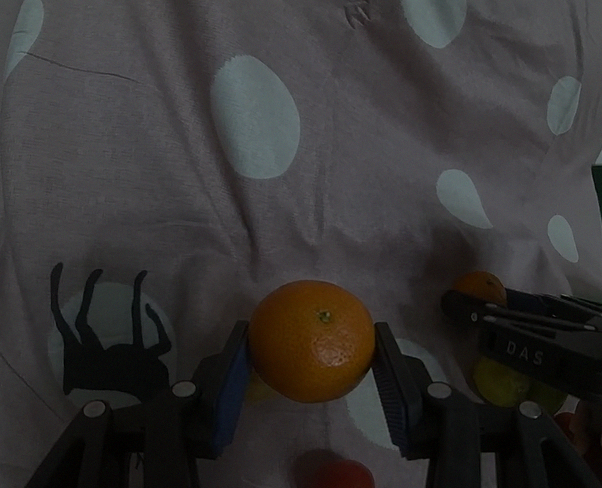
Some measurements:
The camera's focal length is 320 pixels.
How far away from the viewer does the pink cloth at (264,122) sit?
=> 166 millimeters
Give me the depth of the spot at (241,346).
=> 99 millimeters
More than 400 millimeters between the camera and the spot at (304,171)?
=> no
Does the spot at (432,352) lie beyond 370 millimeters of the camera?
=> no
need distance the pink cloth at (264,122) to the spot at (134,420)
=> 154 millimeters
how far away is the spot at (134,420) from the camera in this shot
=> 65 millimeters
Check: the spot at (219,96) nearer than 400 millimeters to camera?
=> yes
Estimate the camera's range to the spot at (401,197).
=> 215 millimeters
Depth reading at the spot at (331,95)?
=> 196 millimeters
